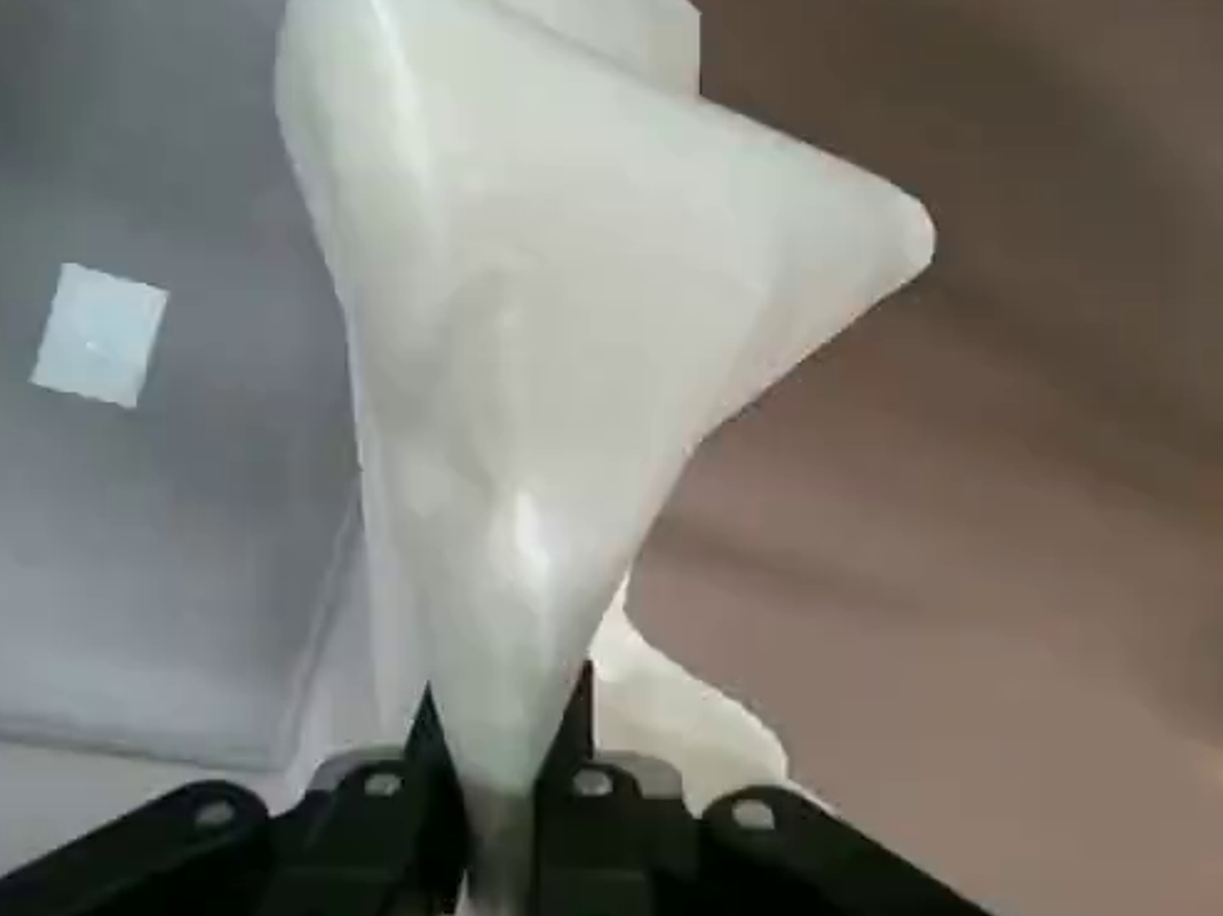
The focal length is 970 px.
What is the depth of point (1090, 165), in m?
0.480
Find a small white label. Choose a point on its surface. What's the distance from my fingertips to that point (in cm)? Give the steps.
Where the fingertips would meet: pixel (516, 708), depth ≈ 15.6 cm
Small white label: pixel (100, 333), depth ≈ 34.7 cm
Forward = object depth − fingertip depth = 34.7 − 15.6 = 19.1 cm
Right of the fingertips ≈ -16.1 cm
Down from the fingertips ≈ -7.3 cm
Distance = √(forward² + right² + down²) = √(19.1² + (-16.1)² + (-7.3)²) = 26.0 cm
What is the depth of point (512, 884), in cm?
11.8
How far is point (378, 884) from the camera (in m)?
0.087
